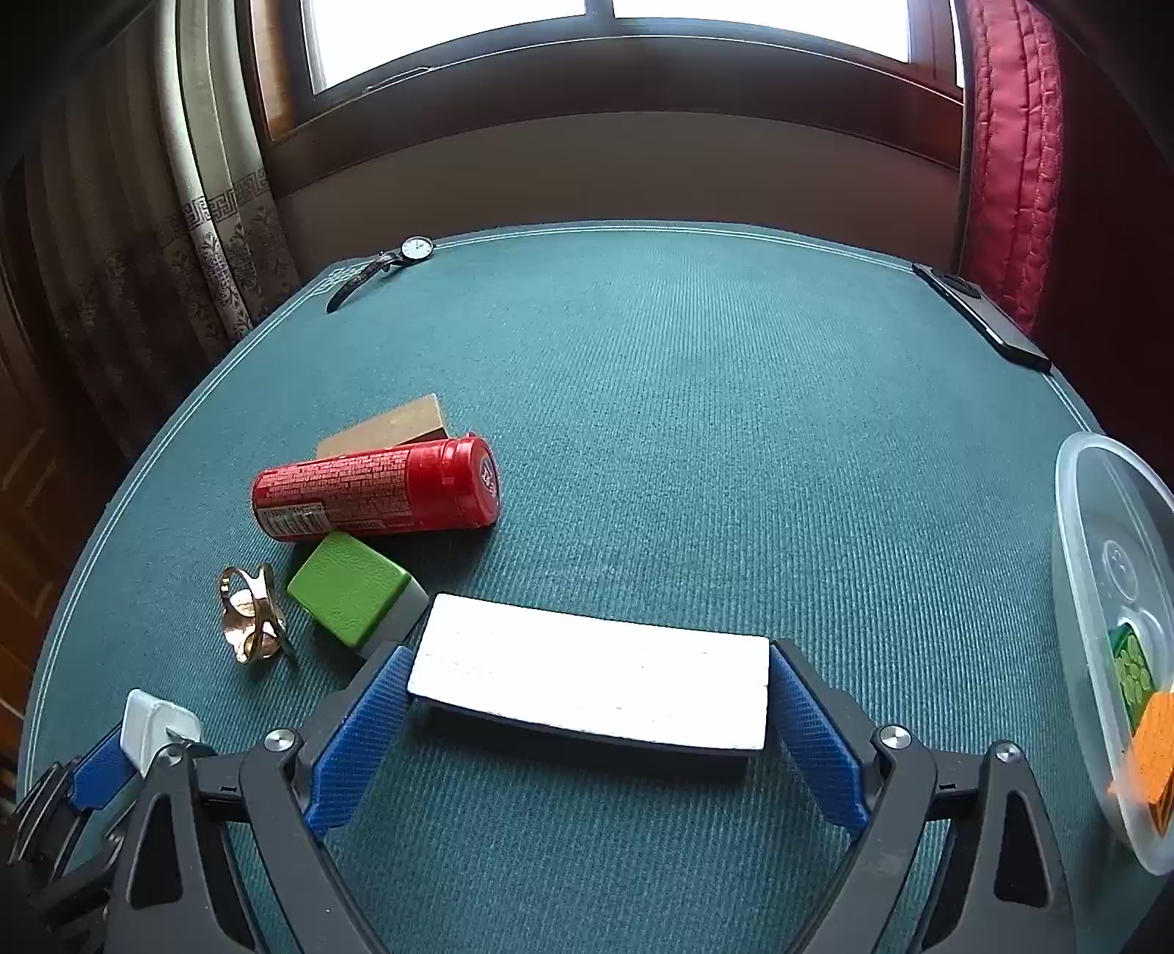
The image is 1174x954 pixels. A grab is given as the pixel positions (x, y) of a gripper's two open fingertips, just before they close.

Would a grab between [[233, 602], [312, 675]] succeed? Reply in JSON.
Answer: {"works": true}

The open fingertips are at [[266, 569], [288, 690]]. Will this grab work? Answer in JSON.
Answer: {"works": true}

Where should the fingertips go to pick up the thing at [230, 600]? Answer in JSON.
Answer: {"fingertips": [[250, 569], [299, 699]]}

